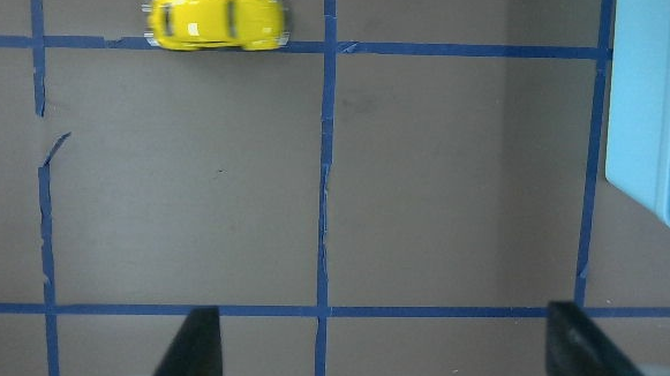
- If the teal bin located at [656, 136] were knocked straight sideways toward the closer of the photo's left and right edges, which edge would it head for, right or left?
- right
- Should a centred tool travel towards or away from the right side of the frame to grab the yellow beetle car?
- away from
